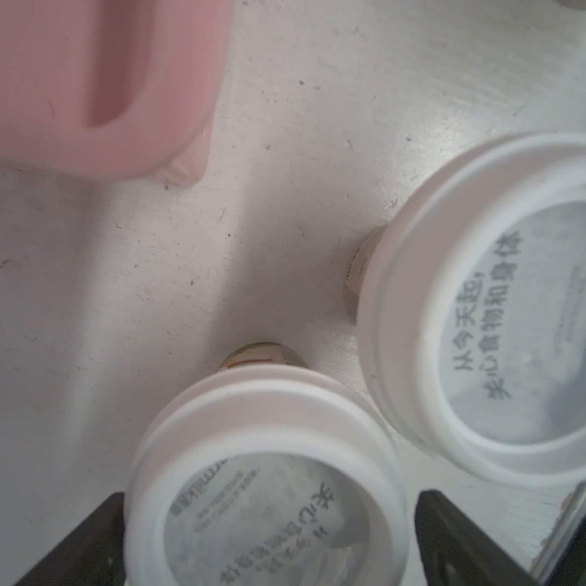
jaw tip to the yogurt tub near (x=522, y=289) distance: 8 cm
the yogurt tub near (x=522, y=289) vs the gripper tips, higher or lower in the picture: higher
